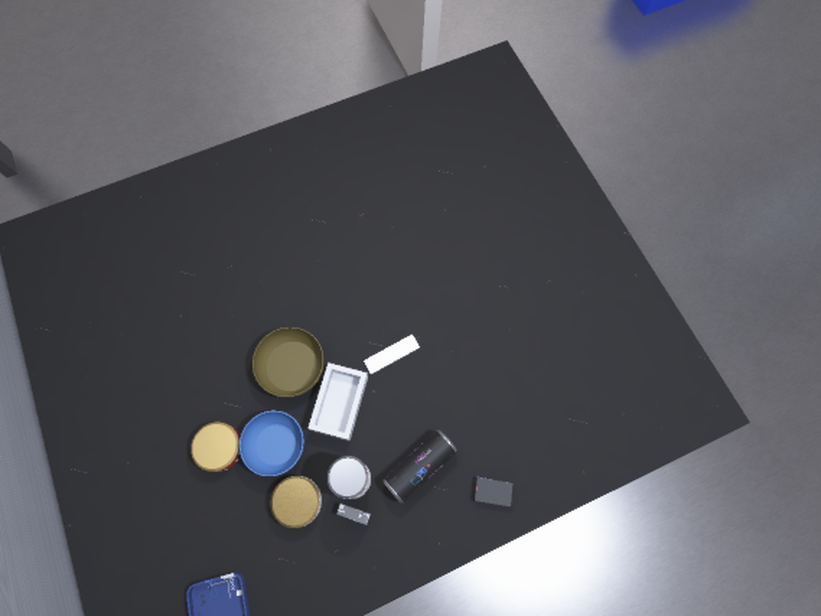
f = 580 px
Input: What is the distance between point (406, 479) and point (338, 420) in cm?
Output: 17
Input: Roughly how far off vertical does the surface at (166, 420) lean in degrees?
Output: 90
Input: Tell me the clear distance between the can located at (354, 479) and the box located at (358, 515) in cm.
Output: 1
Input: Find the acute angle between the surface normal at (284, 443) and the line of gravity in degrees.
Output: 0
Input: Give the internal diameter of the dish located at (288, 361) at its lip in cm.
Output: 13
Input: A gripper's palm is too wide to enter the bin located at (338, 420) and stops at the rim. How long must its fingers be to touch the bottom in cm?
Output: 3
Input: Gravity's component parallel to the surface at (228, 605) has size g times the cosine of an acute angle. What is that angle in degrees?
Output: 90
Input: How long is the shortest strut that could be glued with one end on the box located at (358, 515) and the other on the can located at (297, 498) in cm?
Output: 3
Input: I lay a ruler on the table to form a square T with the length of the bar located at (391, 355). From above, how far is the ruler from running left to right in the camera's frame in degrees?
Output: 56
